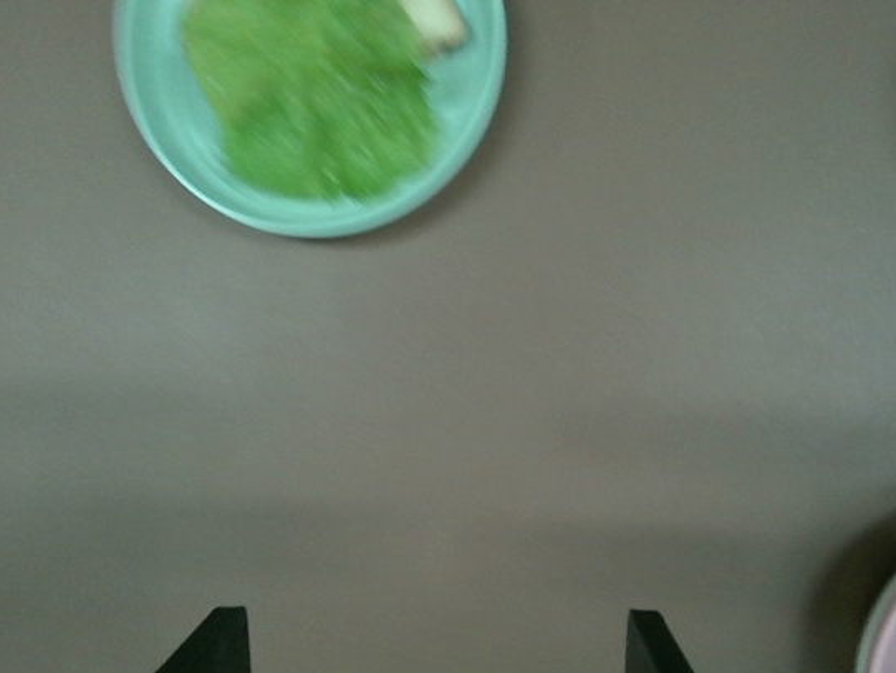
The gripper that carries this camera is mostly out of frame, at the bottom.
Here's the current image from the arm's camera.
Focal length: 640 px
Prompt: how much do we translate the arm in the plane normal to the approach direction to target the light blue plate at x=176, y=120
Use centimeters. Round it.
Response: left by 15cm, up by 20cm

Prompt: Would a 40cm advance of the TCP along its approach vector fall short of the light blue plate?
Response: no

